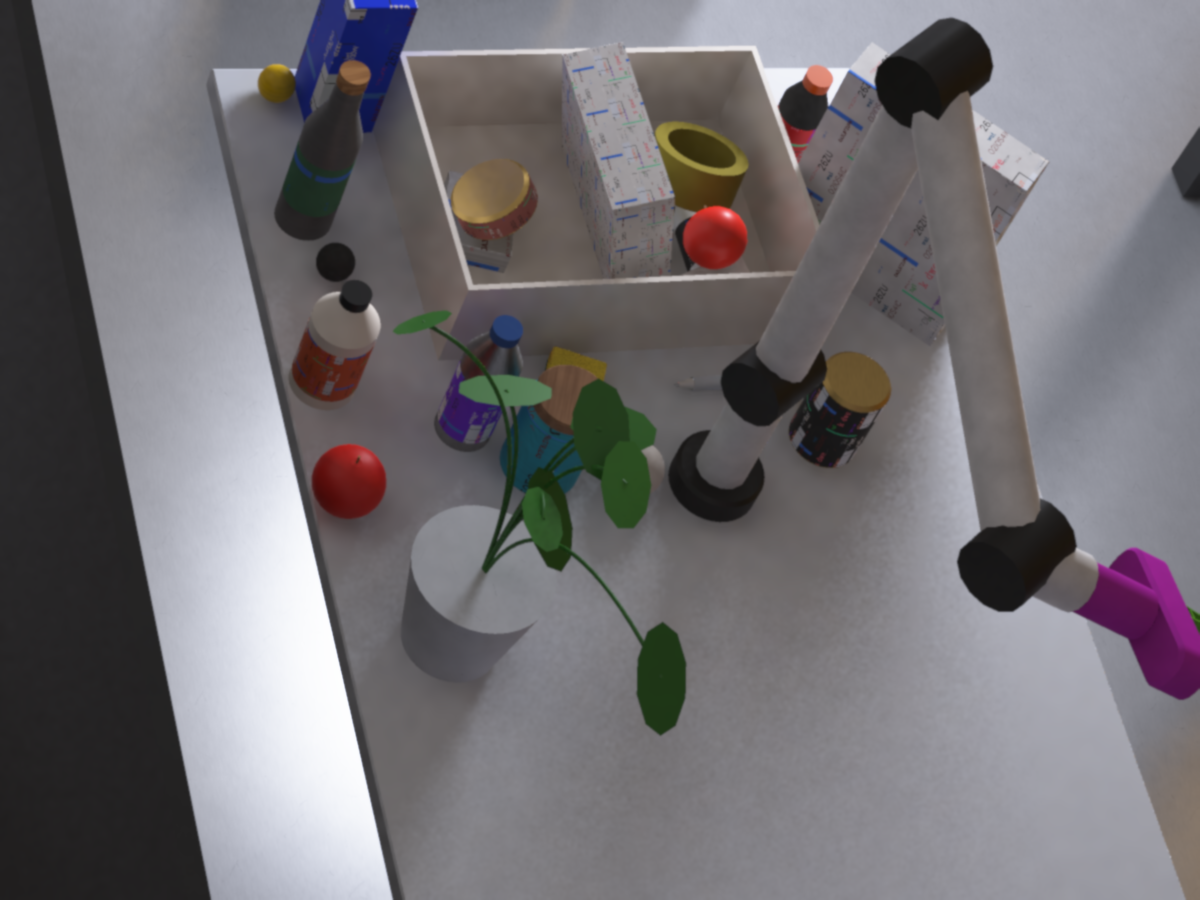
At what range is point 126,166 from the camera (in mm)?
4645

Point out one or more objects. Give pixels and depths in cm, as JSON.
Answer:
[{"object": "can", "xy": [494, 199], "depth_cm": 348.6}, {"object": "bottle", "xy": [335, 347], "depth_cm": 330.7}]

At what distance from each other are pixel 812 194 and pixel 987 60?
0.65m

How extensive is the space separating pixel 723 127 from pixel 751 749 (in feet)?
2.52

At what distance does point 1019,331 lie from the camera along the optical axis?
4.95 meters

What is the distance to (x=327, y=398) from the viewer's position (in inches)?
132.81

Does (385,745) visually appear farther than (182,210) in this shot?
No

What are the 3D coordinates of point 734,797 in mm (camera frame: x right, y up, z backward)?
(127, -329, -3275)

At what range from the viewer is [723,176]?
356.7 cm

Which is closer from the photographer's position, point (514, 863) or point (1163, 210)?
point (514, 863)

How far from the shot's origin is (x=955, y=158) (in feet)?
9.66

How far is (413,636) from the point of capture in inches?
126.81

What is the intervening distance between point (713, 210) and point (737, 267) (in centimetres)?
7.2

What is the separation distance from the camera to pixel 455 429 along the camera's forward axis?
11.108ft

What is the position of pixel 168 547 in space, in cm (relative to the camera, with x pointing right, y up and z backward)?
(-54.0, -12.2, -432.6)

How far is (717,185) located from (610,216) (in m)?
0.17

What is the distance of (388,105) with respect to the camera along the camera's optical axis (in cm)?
355.9

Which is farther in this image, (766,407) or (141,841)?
(766,407)
